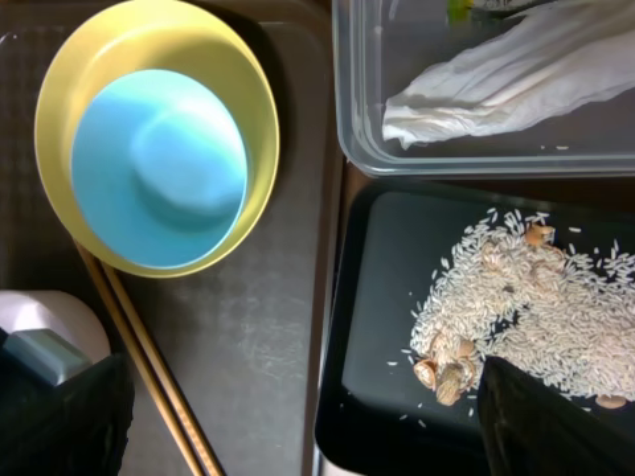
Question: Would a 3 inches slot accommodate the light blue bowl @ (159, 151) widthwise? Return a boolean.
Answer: False

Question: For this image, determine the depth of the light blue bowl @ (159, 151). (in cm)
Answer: It's about 30.7 centimeters away.

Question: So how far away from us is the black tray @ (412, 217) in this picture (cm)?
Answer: Approximately 27.7 centimeters.

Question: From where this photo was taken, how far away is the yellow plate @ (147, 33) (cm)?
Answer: 29.0 centimeters from the camera.

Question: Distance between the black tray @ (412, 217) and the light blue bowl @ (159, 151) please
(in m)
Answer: Just about 0.182 meters.

